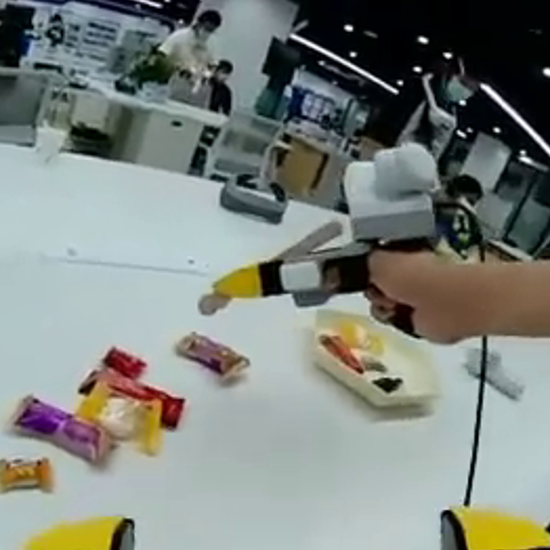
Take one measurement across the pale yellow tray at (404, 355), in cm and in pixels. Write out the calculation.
True span ~ 20.0 cm
Edge pixels: (313, 332), (437, 394)
Span in pixels = sqrt((437 - 313)**2 + (394 - 332)**2) = 139 px
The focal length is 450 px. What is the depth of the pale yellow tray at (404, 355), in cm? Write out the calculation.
Depth = focal length * true span / span in pixels = 450 * 20.0 / 139 = 64.7 cm
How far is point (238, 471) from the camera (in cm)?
36.8
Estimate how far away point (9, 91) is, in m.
1.471
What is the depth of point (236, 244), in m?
0.859
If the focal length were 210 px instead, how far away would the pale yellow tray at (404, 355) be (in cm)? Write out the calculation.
Depth = focal length * true span / span in pixels = 210 * 20.0 / 139 = 30.2 cm
